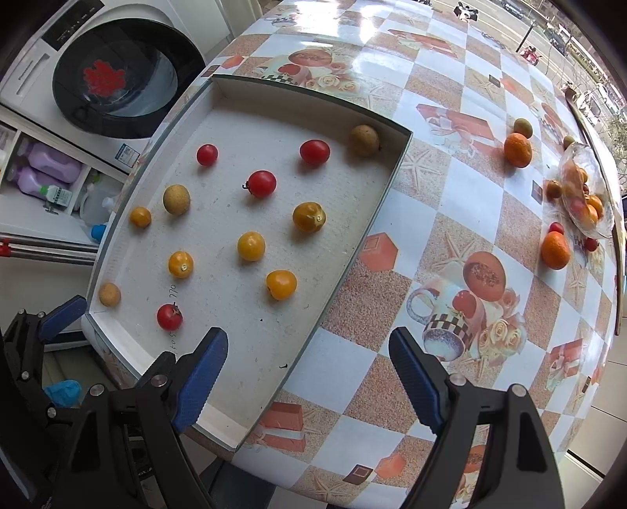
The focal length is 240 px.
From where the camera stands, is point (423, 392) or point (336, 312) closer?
point (423, 392)

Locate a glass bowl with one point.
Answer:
(588, 196)

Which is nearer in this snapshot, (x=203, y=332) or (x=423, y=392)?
(x=423, y=392)

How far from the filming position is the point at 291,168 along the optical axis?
19.1 centimetres

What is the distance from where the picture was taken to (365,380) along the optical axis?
175 millimetres

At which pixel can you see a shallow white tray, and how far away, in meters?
(235, 88), 0.189 meters

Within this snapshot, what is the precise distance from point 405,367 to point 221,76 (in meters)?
0.28

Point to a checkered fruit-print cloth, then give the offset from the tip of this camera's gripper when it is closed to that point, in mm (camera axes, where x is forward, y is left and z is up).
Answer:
[431, 235], offset (49, -101, 63)

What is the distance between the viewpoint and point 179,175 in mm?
204

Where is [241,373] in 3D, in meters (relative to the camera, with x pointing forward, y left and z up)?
(0.180, 0.055, -0.088)

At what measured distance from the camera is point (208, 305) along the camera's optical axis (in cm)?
18.7

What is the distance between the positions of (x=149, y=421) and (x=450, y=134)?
293mm

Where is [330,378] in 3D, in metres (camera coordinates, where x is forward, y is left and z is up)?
(0.178, -0.018, -0.089)

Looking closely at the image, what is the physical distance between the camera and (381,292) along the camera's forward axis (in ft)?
0.59

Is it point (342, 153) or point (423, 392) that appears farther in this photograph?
point (342, 153)

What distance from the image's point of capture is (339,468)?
16.6 centimetres

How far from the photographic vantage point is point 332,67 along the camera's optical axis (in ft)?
0.66

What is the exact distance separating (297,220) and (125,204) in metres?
0.17

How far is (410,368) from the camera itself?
8.5cm

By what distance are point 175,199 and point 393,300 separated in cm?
19.6
